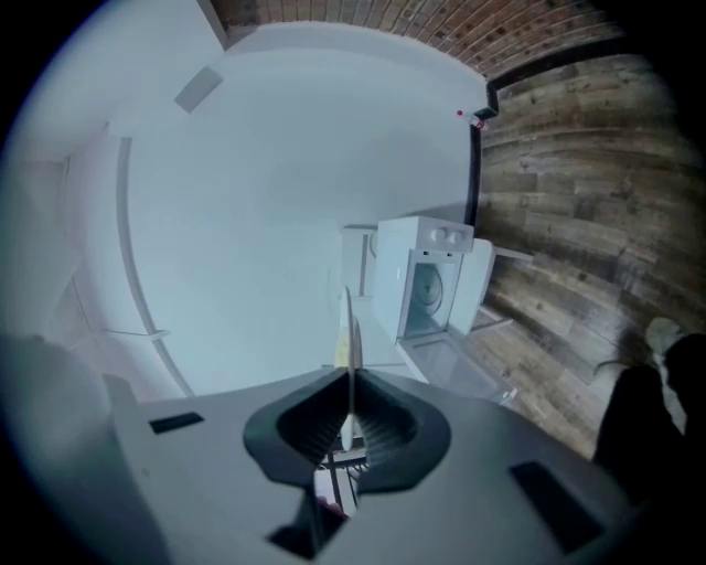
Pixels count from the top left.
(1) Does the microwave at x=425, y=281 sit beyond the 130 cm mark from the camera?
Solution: Nope.
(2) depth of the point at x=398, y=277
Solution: 54.5 cm.
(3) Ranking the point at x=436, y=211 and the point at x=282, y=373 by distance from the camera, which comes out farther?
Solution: The point at x=282, y=373.
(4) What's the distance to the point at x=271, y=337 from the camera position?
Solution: 85.9 cm.
